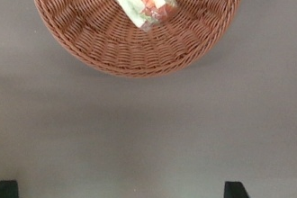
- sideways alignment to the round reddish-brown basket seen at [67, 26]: Left: 109 mm
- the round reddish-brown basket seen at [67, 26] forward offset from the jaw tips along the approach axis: 376 mm
